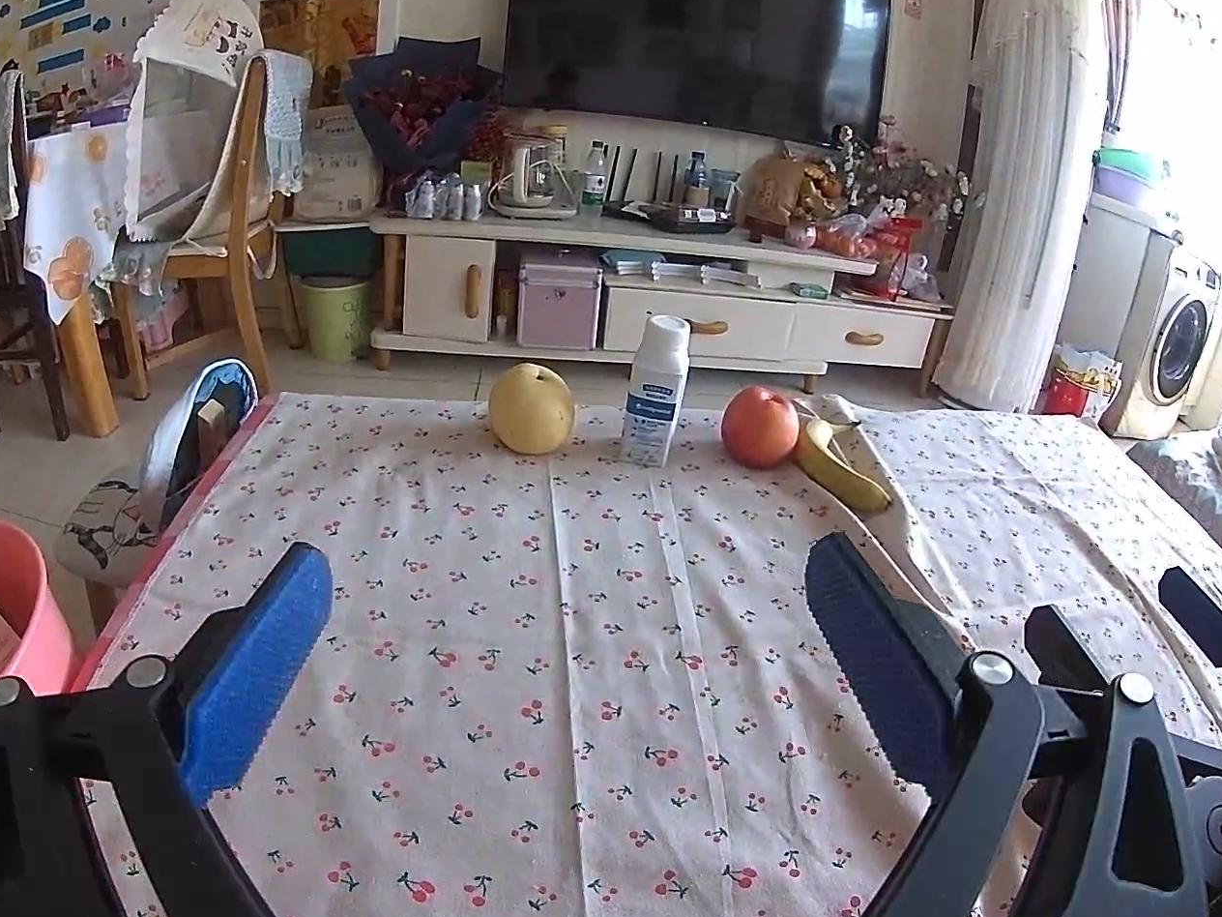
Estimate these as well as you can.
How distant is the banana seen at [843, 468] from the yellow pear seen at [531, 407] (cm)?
29.6 centimetres.
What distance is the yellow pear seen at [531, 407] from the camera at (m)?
0.524 metres.
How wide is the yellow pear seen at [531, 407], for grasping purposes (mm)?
79 millimetres.
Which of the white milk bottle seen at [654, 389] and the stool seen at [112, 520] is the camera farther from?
The stool.
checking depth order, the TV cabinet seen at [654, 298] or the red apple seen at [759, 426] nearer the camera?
The red apple.
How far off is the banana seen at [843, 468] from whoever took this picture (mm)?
508 millimetres.
